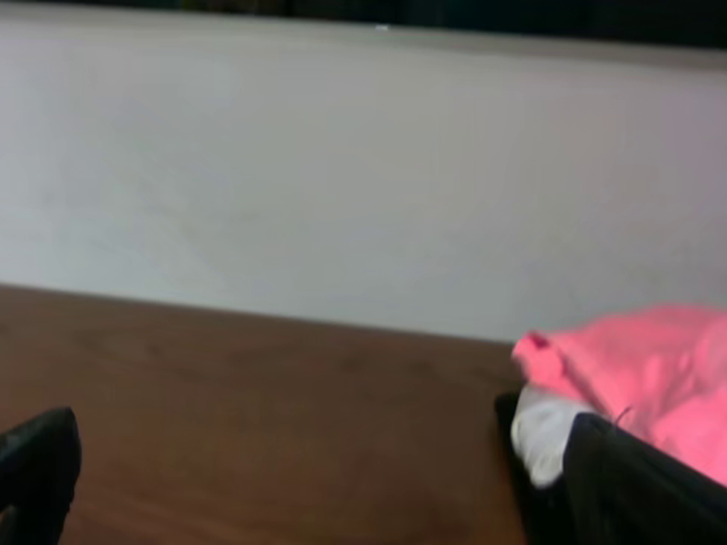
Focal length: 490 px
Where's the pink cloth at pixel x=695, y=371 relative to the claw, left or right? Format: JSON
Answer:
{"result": "right"}
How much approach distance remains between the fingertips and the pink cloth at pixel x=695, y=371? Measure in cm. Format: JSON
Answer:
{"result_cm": 18.1}
